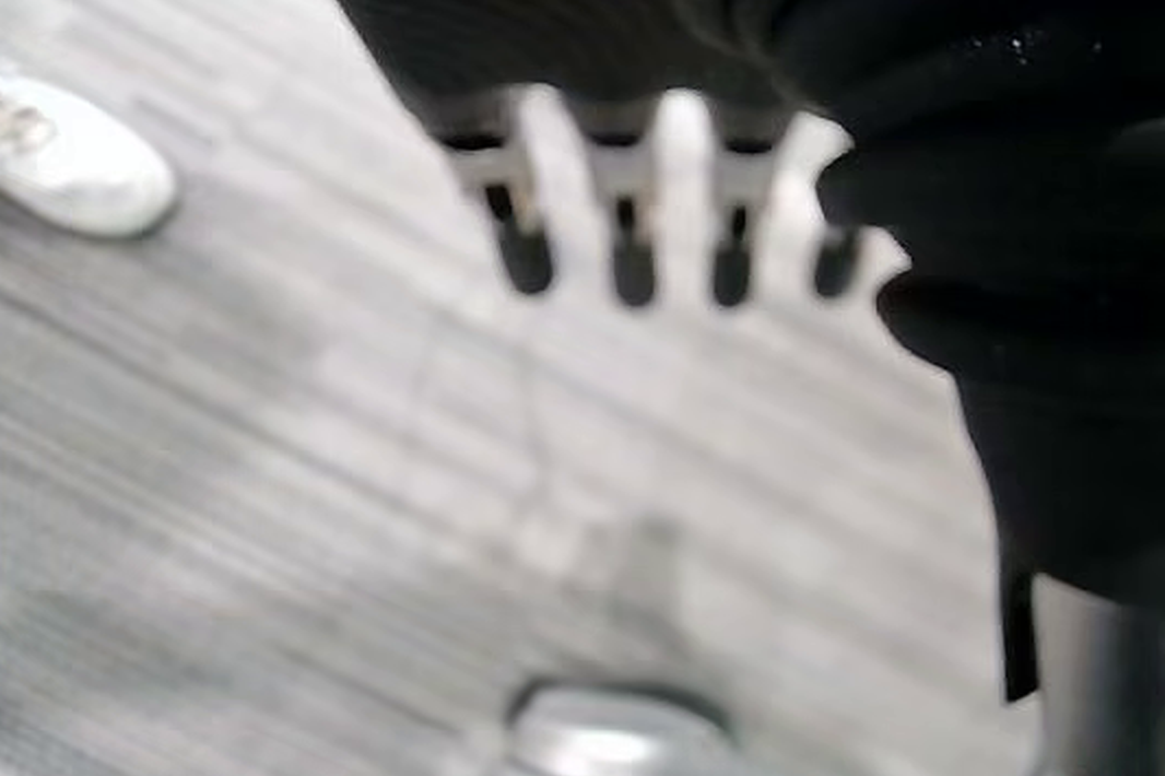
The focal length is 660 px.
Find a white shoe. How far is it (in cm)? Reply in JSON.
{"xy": [42, 143], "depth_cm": 56.0}
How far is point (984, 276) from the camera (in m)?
0.069
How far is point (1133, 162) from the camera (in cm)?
5.3
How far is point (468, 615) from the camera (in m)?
0.542
